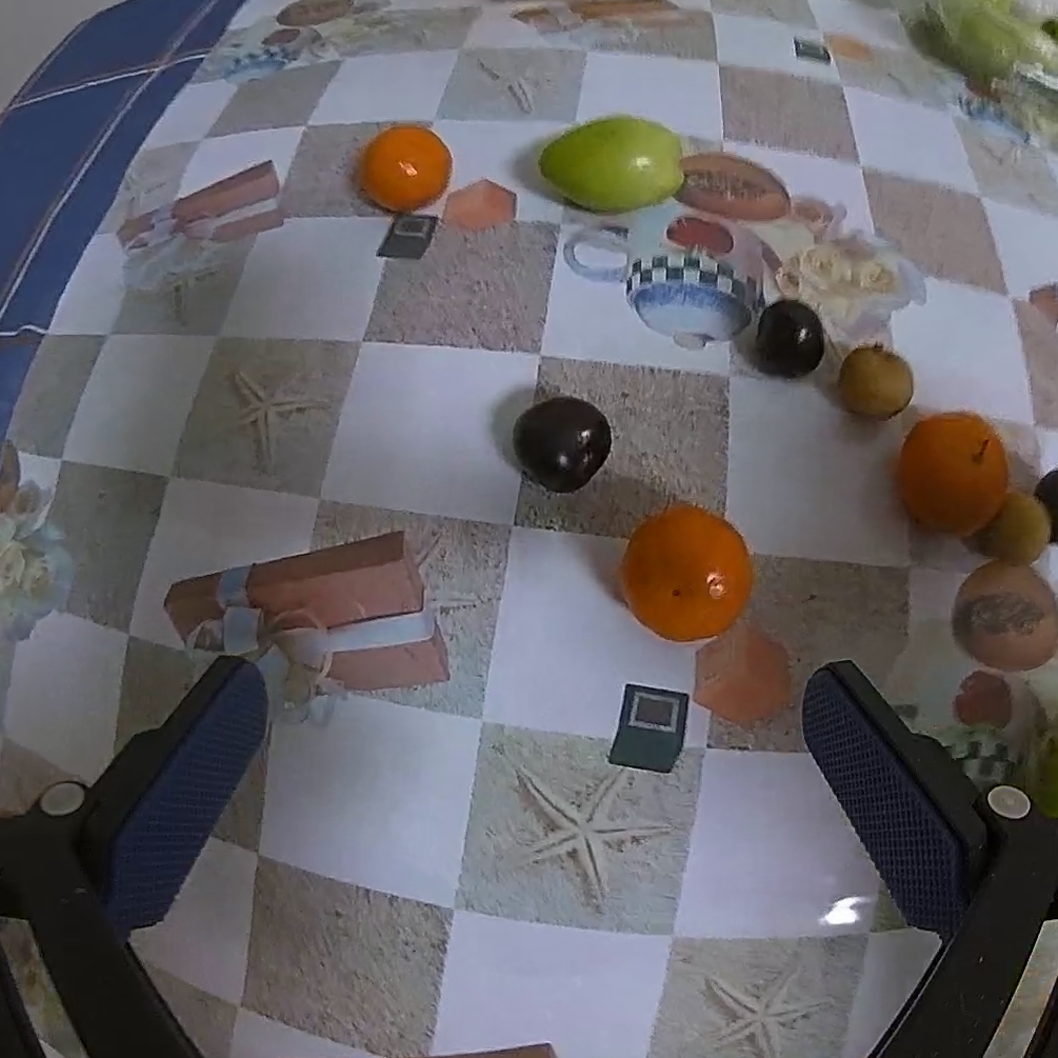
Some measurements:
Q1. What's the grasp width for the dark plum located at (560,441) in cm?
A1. About 3.0 cm

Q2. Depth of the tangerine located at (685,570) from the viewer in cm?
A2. About 16.7 cm

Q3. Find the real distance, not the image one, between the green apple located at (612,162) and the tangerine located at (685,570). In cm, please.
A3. About 15.0 cm

